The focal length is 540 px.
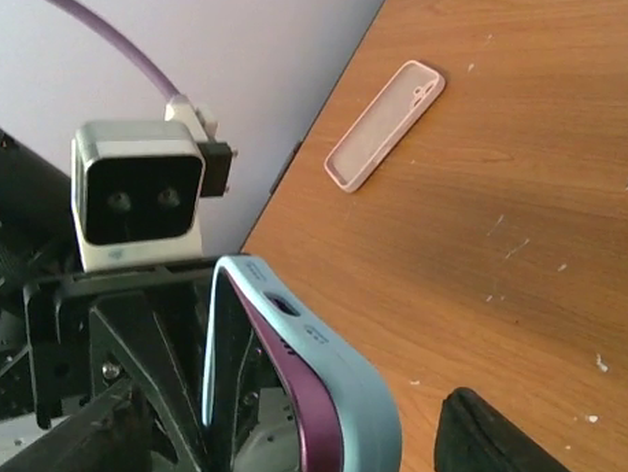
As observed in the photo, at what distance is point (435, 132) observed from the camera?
1.691 feet

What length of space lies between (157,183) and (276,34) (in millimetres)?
596

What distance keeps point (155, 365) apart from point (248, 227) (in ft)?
1.979

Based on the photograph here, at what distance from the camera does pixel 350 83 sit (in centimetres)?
68.2

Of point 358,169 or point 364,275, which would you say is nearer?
point 364,275

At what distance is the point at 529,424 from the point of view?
0.331 metres

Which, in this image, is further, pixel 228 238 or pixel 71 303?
pixel 228 238

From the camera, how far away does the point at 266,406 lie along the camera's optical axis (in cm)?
15.4

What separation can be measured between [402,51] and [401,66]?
29mm

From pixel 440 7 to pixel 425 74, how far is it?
4.22 inches

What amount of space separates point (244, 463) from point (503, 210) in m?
0.318

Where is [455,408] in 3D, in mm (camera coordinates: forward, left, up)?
(89, -23, -28)

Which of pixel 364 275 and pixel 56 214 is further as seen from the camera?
pixel 364 275

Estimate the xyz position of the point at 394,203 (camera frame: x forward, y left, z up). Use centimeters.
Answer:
(51.3, -7.5, 3.1)

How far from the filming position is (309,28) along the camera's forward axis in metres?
0.749

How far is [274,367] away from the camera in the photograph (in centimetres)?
10.0

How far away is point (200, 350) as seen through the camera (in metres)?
0.198

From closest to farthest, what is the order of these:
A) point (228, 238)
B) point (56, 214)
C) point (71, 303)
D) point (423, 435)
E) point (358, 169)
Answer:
point (71, 303) < point (56, 214) < point (423, 435) < point (358, 169) < point (228, 238)

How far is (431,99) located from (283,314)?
0.468 meters

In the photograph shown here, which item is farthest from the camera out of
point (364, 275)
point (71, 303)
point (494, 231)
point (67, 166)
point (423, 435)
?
point (67, 166)

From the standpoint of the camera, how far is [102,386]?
20.0 centimetres

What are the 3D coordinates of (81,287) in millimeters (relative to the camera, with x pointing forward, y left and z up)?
(199, 88, -19)

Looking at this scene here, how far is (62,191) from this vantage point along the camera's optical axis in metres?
0.259
